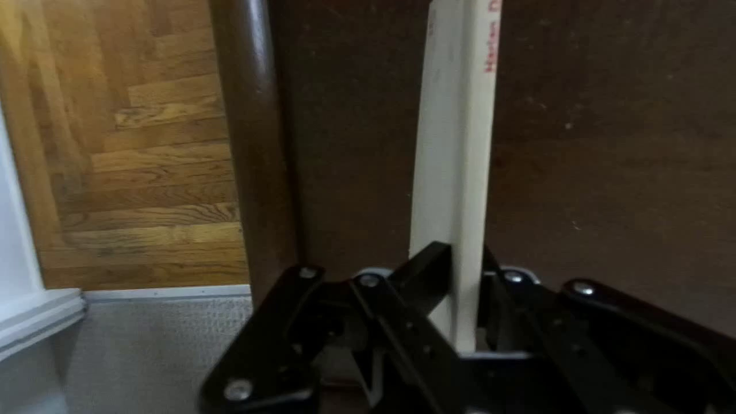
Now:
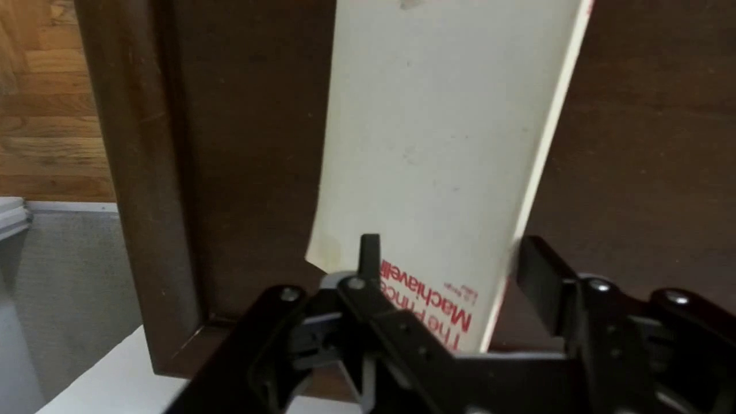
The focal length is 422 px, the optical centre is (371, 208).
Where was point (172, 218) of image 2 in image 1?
hidden
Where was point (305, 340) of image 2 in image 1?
on the gripper
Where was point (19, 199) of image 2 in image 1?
[77, 290]
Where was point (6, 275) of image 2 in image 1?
[59, 367]
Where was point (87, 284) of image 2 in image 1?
[138, 371]
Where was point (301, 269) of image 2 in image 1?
hidden
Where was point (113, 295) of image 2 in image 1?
[163, 381]
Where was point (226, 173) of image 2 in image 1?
[337, 248]
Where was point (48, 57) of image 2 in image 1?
[110, 159]
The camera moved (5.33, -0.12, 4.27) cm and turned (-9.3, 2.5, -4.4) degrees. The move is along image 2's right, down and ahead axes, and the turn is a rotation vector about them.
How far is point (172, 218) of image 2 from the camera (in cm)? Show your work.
Same point in image 1: hidden, so can't triangulate
Depth ≈ 27.1 cm
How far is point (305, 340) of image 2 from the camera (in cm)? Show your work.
Same point in image 1: it moves with the camera, so can't triangulate
Depth ≈ 11.4 cm
